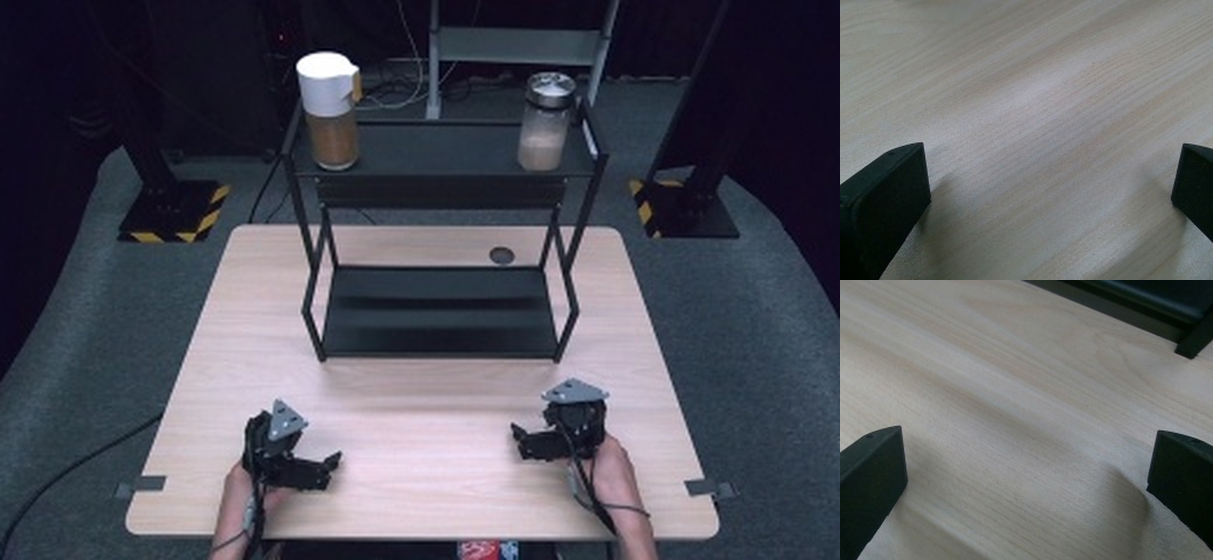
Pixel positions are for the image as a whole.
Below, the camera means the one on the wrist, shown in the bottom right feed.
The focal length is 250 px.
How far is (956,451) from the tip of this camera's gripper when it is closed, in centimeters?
7.2

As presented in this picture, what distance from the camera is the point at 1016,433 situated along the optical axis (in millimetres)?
180

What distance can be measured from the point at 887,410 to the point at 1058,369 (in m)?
0.137

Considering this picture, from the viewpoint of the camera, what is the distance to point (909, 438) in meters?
0.166

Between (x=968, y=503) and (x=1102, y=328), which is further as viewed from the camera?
(x=1102, y=328)

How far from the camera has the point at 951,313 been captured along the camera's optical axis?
22.6 centimetres

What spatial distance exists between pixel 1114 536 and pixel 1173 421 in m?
0.102

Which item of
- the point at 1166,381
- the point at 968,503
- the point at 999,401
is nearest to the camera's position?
the point at 968,503

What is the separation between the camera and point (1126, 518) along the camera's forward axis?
16.1 cm

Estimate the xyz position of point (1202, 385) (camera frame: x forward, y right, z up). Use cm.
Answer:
(22.5, 14.7, 2.9)

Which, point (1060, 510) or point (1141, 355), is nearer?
point (1060, 510)

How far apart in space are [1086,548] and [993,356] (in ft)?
0.507

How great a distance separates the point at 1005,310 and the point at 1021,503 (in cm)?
17.3

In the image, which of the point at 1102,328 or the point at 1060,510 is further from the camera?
the point at 1102,328

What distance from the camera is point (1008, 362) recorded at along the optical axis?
21.0cm

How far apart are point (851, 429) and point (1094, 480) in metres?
0.169

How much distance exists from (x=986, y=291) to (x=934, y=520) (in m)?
0.211

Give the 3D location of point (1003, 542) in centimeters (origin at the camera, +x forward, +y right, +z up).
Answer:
(14.7, -1.3, -7.1)

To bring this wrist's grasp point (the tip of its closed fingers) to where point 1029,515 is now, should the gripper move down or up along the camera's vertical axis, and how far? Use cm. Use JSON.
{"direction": "down", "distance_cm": 5.1}

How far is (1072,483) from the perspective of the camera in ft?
0.555

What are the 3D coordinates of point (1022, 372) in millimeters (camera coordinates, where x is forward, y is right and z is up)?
(207, -4, 38)

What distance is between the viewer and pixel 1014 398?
0.194 metres

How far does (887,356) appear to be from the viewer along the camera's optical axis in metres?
0.197

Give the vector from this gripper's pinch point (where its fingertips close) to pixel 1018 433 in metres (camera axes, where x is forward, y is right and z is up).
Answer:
(0.068, -0.004, -0.003)

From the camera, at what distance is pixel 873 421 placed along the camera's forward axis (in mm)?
168

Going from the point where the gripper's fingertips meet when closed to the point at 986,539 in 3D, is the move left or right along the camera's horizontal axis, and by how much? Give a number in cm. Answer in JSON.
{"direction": "left", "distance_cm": 2.2}

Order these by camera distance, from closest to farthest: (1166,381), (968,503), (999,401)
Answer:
(968,503) < (999,401) < (1166,381)
